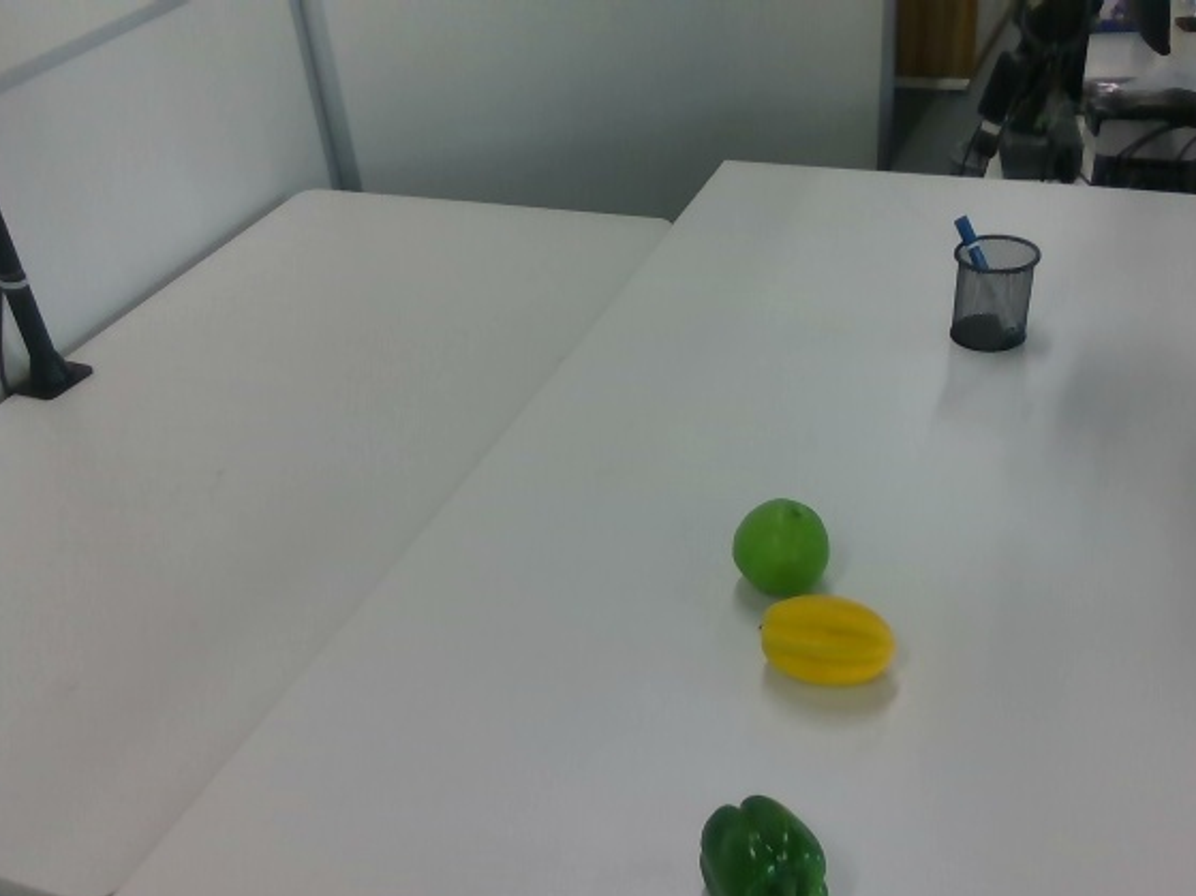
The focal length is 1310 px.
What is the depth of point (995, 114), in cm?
119.8
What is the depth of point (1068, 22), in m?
1.158
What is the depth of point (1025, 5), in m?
1.170
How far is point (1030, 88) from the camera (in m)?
1.205
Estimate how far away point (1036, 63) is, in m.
1.189
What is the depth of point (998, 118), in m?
1.196
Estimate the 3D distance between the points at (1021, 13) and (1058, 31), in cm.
3.8
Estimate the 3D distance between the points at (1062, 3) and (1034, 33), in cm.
3.5
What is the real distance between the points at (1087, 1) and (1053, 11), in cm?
3.0
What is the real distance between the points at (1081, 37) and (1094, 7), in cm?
2.8
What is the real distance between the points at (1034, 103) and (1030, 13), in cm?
13.5
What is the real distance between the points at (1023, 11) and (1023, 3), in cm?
0.7
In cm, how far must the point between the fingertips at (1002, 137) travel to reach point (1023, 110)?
4.6
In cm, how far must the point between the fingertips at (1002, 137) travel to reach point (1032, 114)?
4.6
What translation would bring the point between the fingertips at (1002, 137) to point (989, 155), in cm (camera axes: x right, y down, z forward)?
-2.2, 2.7, -3.6
